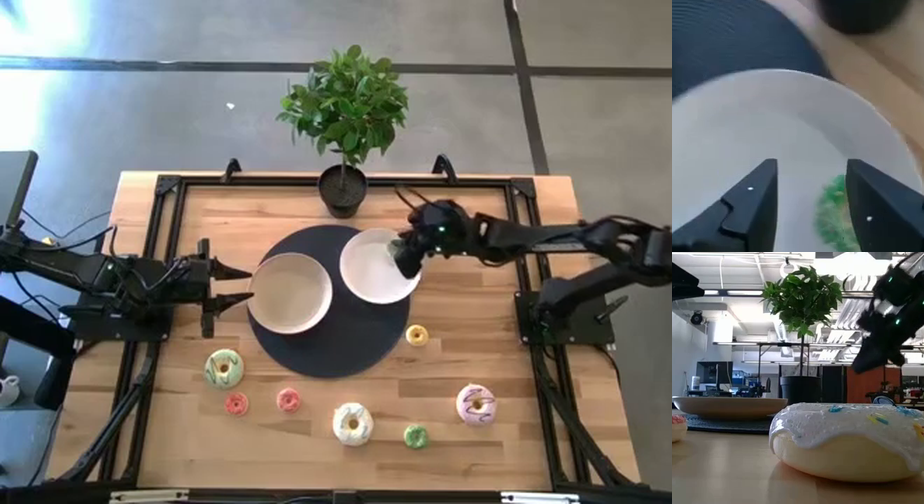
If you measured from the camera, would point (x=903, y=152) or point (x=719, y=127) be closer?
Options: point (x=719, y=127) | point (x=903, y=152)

point (x=903, y=152)

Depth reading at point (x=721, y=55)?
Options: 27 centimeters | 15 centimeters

27 centimeters

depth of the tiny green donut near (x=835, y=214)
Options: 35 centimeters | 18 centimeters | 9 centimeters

18 centimeters

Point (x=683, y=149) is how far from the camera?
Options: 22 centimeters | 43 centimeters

22 centimeters

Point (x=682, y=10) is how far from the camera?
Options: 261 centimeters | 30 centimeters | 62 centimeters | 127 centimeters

30 centimeters

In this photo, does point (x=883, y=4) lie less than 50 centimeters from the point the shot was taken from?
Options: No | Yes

Yes

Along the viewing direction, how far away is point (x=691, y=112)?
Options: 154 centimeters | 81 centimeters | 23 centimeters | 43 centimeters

23 centimeters

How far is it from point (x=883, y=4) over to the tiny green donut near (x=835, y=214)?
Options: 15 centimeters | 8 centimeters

15 centimeters

